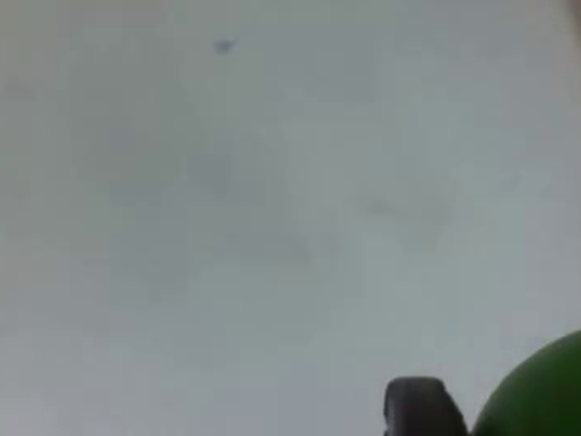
Seen from the camera, the surface at <518, 290> lies at a depth of 11 in.
The depth of the surface at <65, 134> is 10 in.
In this image, the depth of the surface at <277, 150> is roughly 10 in.
The range from the camera to the surface at <218, 309> is 10 in.
The surface at <513, 335> lies at roughly 11 in from the camera.
The distance from the camera to the surface at <336, 95> is 10 in.
A straight line from the surface at <513, 335> to the surface at <277, 150> would be 3 in long.
The estimated distance from the surface at <336, 95> to the surface at <518, 290> is 3 in.
